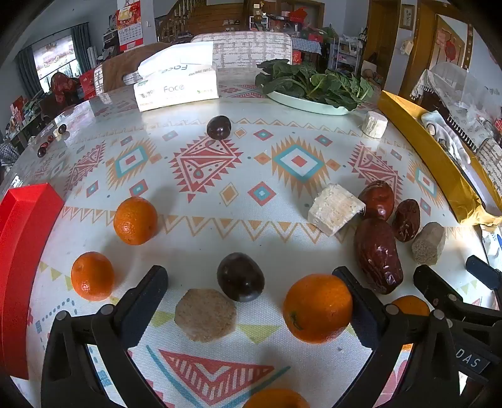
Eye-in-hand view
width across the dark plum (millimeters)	22
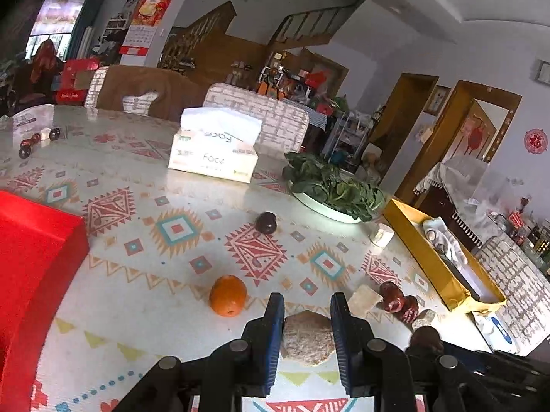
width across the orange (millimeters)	28
